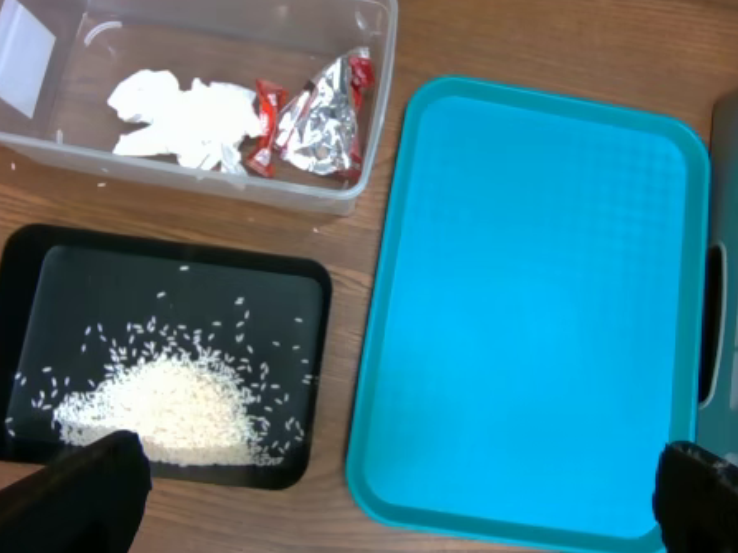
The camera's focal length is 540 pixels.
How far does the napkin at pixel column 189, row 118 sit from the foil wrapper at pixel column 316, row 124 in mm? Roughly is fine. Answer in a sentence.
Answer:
distance from the foil wrapper at pixel column 316, row 124 to the napkin at pixel column 189, row 118 is roughly 113 millimeters
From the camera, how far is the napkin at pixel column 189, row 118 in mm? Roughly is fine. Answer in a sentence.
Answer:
The napkin at pixel column 189, row 118 is at a depth of 488 millimeters.
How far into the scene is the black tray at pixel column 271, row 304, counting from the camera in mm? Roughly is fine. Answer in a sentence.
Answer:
From the viewpoint of this photo, the black tray at pixel column 271, row 304 is 489 millimeters away.
